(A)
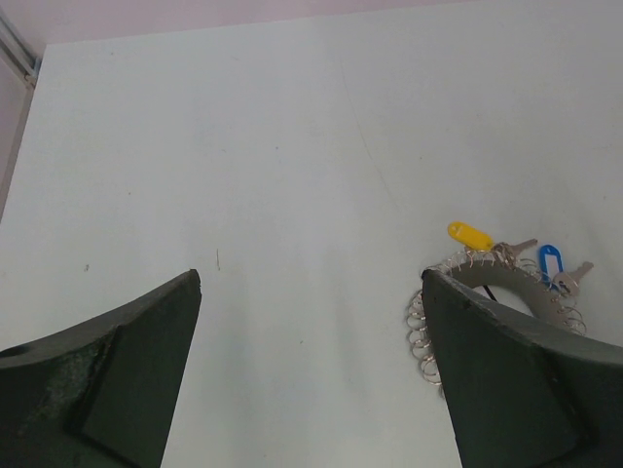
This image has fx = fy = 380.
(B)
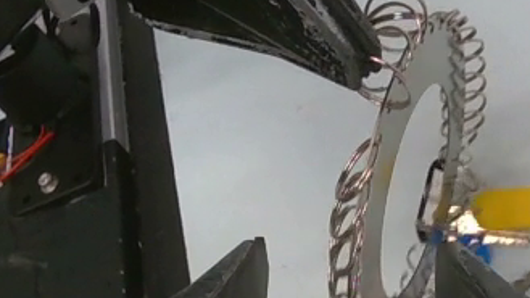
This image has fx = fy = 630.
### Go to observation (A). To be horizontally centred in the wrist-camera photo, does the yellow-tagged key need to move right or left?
left

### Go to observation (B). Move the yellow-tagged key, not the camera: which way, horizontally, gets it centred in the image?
left

